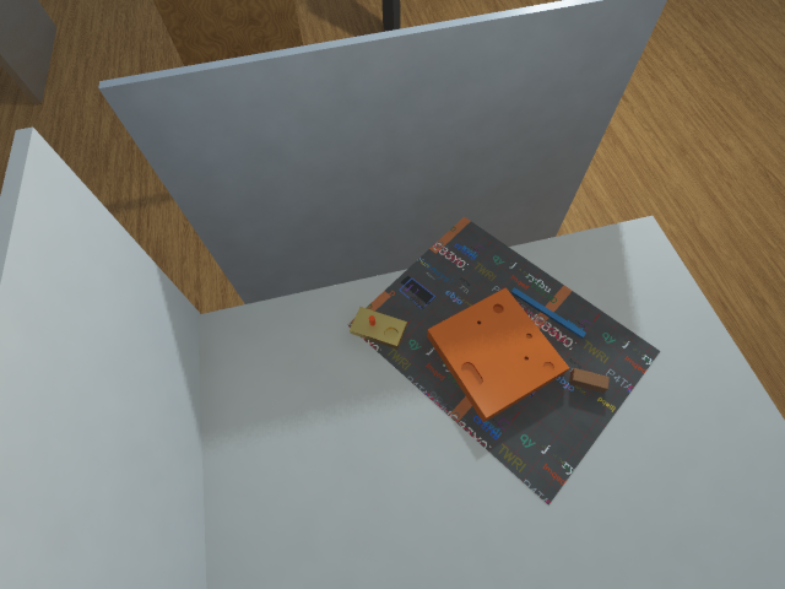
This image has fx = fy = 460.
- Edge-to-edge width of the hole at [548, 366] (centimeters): 2 cm
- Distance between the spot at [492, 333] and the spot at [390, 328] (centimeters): 20 cm
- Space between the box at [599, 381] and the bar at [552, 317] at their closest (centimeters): 8 cm
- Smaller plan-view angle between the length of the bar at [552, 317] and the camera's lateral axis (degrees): 40 deg
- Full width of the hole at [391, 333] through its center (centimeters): 3 cm
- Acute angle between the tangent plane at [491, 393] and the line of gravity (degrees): 90 deg
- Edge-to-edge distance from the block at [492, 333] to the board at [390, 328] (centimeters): 5 cm
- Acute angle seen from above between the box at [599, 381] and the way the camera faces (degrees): 70 deg
